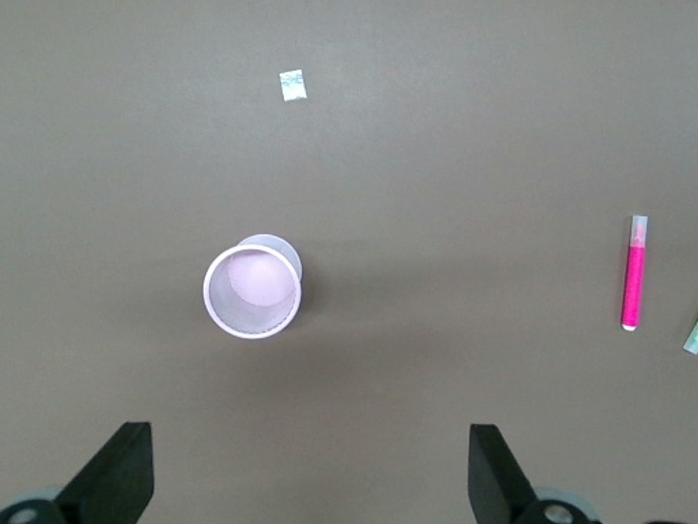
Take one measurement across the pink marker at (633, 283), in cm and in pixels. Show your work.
True size: about 13.0 cm
Edges: (629, 330), (640, 217)
Size in pixels = sqrt((640 - 629)^2 + (330 - 217)^2) = 114 px
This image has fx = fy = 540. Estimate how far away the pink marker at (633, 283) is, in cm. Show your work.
Depth = focal length * true size / size in pixels = 540 * 13.0 / 114 = 61.6 cm
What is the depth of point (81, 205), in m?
0.58
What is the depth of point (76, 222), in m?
0.58
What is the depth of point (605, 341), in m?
0.62
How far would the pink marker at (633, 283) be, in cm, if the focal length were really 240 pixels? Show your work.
Depth = focal length * true size / size in pixels = 240 * 13.0 / 114 = 27.4 cm
